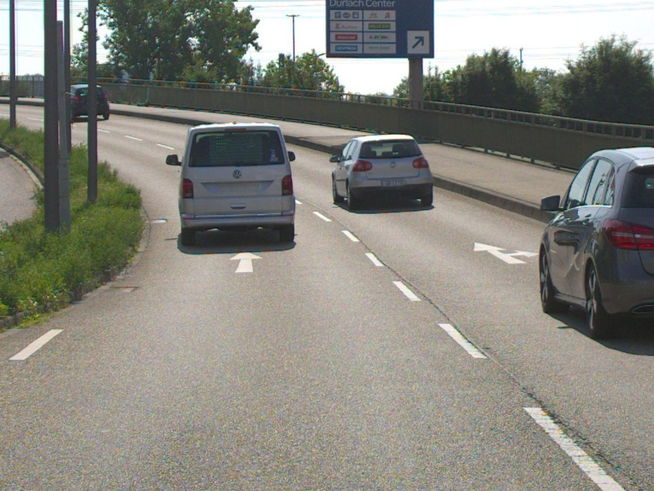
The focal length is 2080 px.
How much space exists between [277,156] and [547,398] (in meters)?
20.4

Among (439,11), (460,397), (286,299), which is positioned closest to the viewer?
(460,397)

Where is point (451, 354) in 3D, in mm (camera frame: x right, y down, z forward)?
(858, 748, 14352)

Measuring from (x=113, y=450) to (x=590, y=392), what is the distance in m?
3.43

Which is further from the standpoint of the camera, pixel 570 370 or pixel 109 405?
pixel 570 370

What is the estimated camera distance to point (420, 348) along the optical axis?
14813mm

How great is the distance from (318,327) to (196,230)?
16404 mm

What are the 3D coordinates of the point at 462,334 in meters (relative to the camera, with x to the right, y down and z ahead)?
(1.02, 0.66, 15.71)

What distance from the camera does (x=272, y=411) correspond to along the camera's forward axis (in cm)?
1155

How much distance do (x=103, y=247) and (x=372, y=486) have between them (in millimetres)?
14417

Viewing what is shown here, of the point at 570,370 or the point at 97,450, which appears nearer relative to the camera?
the point at 97,450

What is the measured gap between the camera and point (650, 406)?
1180 centimetres

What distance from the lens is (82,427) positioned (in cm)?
1092

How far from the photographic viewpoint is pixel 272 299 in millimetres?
19252

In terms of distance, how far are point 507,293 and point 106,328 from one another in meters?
4.75

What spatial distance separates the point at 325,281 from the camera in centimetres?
2181

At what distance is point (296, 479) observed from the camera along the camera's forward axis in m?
9.33

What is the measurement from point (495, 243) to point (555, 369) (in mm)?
14269

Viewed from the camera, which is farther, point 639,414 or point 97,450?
point 639,414

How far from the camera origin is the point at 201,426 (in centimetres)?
1098

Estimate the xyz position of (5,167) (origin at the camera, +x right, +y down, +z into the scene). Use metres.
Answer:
(-8.27, -1.99, 53.34)

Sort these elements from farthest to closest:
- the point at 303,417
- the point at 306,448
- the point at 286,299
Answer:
1. the point at 286,299
2. the point at 303,417
3. the point at 306,448

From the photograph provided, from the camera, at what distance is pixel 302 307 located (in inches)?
725
